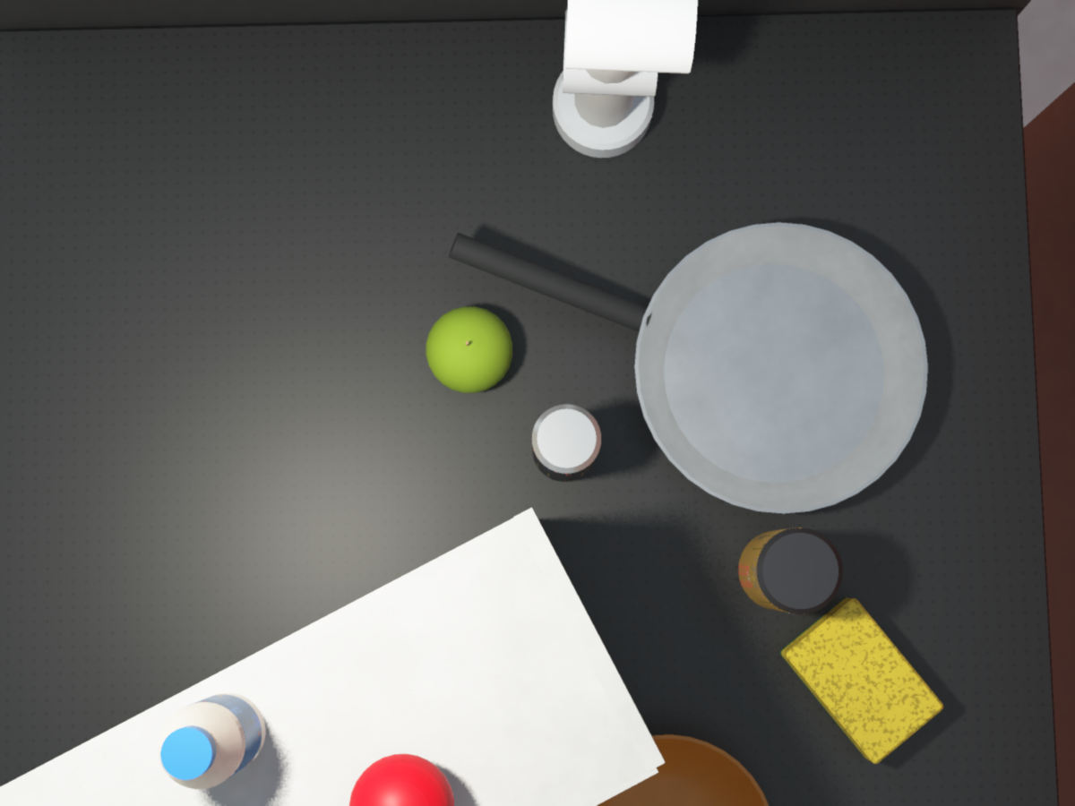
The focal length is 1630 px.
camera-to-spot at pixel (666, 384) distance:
1.37 m
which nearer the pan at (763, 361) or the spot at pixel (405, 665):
The spot at pixel (405, 665)
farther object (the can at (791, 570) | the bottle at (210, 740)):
The can
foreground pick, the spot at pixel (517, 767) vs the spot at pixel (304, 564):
The spot at pixel (517, 767)
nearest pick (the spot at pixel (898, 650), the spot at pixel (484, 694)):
The spot at pixel (484, 694)
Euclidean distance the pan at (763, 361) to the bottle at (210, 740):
0.61 m
